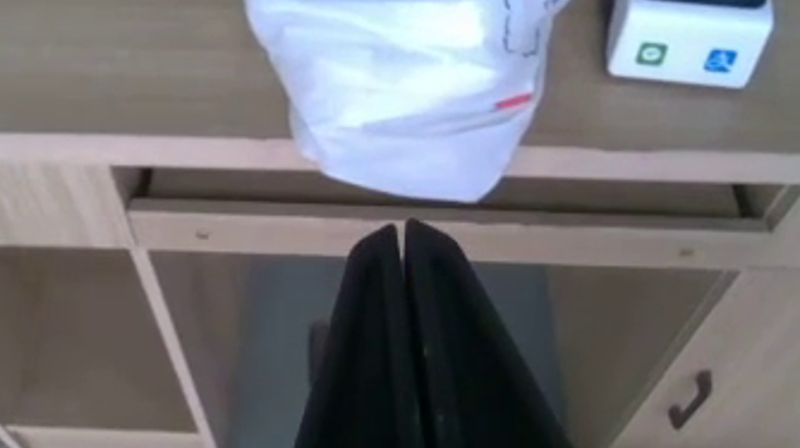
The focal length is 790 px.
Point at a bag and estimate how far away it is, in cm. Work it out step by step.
Location: (408, 56)
Opposite edges: (250, 21), (552, 21)
Span in the image = 552 - 250 = 302 px
Physical span ~ 18.6 cm
Distance from the camera = focal length * physical span / span in the image = 790 * 18.6 / 302 = 48.7 cm
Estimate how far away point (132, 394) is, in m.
1.075
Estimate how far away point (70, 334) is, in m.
1.123
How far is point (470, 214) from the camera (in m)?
0.605
